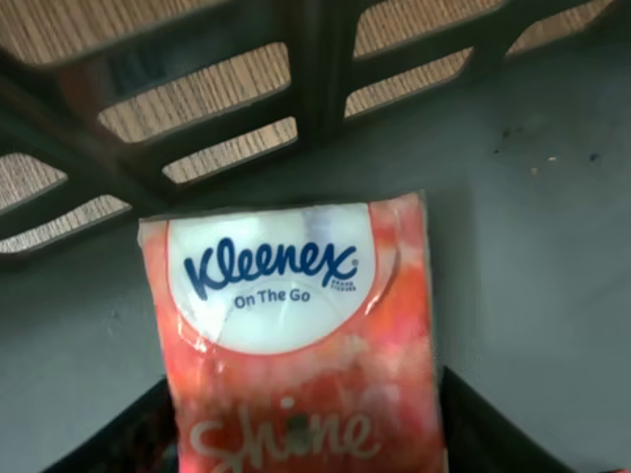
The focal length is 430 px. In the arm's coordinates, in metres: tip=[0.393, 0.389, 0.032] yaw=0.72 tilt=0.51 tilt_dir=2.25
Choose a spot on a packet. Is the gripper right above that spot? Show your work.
Packet: at (291, 288)
Where the gripper would land: (309, 388)
Gap right in the picture ≈ -0.004 m
Gap up in the picture ≈ 0.025 m
Picture right, in the arm's axes = (cos(yaw), sin(yaw)) = (cos(0.72), sin(0.72)) = (0.752, 0.659)
Picture up, in the arm's axes = (-sin(yaw), cos(yaw)) = (-0.659, 0.752)
Move = gap right · picture right + gap up · picture up = -0.004 · (0.752, 0.659) + 0.025 · (-0.659, 0.752) = (-0.019, 0.016) m
Target = tip + move = (0.393, 0.389) + (-0.019, 0.016) = (0.374, 0.405) m
Distance to move = √((-0.019)² + 0.016²) = 0.025 m
Lined up (within 0.02 m)? 0.025 ≥ 0.02, so no
